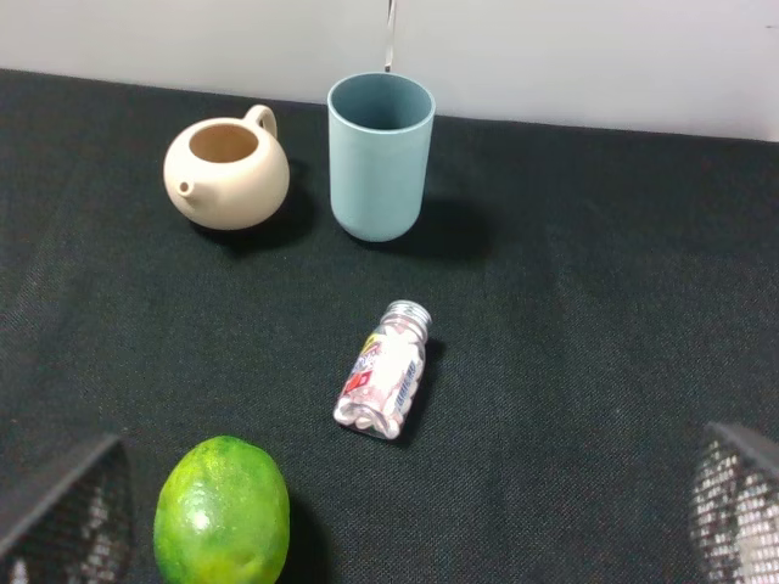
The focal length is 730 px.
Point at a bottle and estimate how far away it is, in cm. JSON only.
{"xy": [385, 385], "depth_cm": 41.1}
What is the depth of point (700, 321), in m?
0.50
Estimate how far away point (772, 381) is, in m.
0.47
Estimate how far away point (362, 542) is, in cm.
38.2
